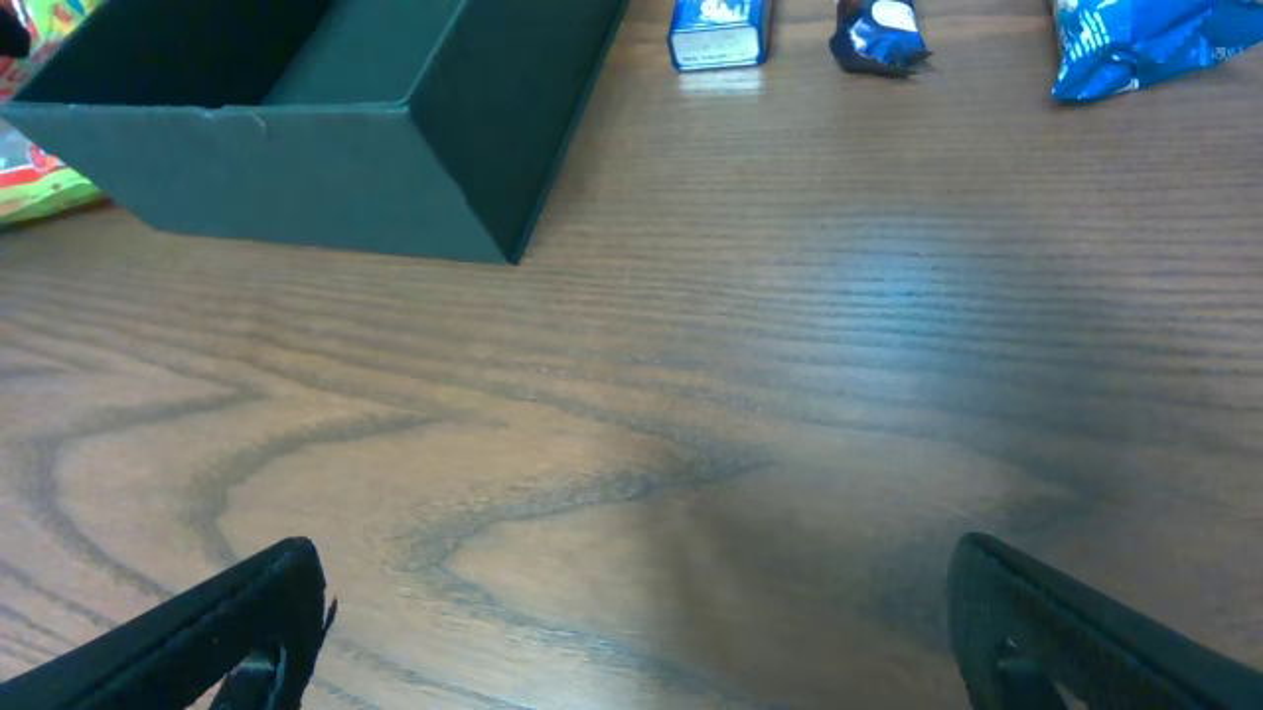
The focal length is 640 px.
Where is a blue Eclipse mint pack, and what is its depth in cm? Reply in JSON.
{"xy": [875, 46], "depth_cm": 23.5}
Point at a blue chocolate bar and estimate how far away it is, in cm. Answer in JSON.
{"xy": [717, 38], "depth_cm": 26.3}
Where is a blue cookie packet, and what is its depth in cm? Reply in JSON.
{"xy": [1137, 42], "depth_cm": 19.7}
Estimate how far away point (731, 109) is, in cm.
26.2
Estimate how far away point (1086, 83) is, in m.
0.211
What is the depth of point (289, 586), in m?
0.088
